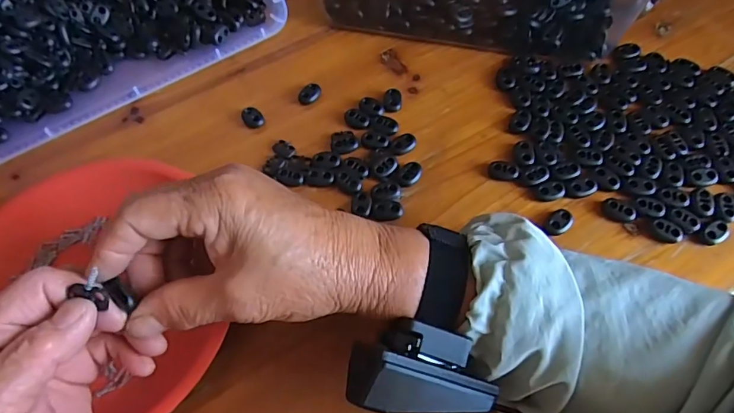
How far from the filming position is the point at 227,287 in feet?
0.688

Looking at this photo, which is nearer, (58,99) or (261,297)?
(261,297)

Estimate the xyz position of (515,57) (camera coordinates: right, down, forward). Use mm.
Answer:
(126, -126, 399)

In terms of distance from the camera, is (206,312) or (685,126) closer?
(206,312)

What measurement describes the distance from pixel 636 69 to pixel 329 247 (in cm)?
31.9

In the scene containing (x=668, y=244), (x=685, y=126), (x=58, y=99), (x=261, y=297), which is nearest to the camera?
(x=261, y=297)

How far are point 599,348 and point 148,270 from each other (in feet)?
0.735

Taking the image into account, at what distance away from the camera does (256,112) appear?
0.387 meters

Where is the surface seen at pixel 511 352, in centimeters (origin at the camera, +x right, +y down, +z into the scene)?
(6.9, 6.9, 22.4)

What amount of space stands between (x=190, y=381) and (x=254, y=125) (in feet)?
0.671

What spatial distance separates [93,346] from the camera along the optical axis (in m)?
0.249

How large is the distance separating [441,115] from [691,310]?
0.722 ft

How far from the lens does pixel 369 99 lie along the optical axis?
38.6cm

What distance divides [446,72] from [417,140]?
0.076 m

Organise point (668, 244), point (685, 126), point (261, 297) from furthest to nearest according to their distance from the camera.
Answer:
point (685, 126) → point (668, 244) → point (261, 297)

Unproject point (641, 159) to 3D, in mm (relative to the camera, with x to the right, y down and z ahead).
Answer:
(202, -35, 347)

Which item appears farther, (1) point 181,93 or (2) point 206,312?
(1) point 181,93

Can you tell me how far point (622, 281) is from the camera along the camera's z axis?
0.776 ft

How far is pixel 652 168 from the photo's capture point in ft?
1.126

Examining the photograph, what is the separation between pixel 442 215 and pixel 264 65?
215mm

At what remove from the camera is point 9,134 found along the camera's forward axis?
0.389 m

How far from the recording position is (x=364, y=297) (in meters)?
0.226

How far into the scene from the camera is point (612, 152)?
1.150 feet
